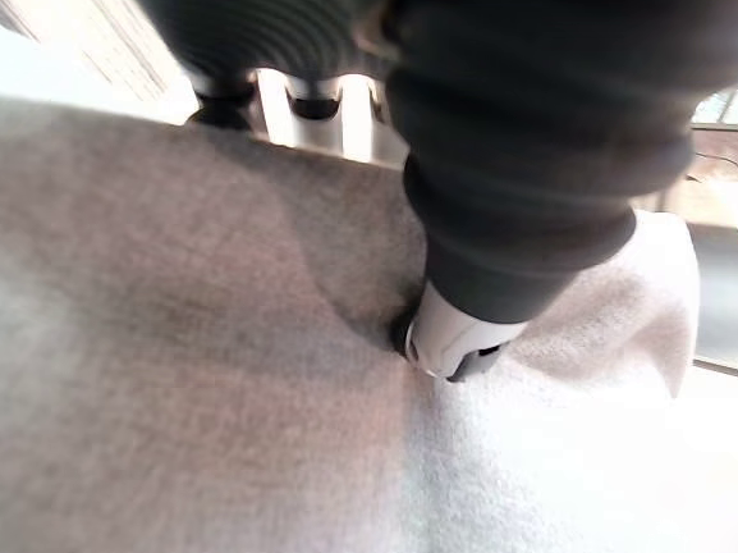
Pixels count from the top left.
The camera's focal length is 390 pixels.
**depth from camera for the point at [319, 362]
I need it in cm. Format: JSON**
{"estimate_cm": 10.5}

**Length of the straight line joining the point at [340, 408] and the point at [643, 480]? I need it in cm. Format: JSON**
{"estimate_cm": 8.7}

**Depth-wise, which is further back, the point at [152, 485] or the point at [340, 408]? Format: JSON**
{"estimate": "point at [340, 408]"}

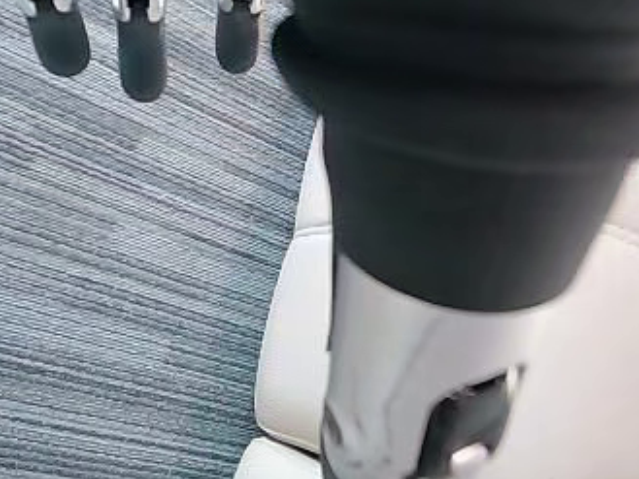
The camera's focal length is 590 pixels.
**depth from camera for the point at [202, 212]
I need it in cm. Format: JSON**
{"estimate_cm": 66.5}

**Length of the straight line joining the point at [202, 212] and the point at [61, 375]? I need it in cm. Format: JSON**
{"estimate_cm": 22.9}

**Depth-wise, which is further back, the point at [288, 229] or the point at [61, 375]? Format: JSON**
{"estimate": "point at [288, 229]"}

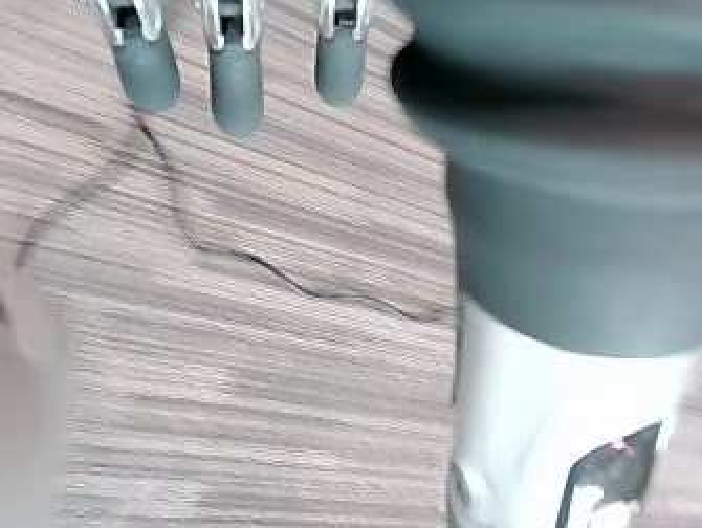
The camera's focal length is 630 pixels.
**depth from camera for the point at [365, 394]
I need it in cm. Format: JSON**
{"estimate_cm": 72.4}

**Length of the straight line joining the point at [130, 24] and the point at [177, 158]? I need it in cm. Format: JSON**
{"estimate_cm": 49.2}

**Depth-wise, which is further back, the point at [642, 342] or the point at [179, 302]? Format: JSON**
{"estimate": "point at [179, 302]"}

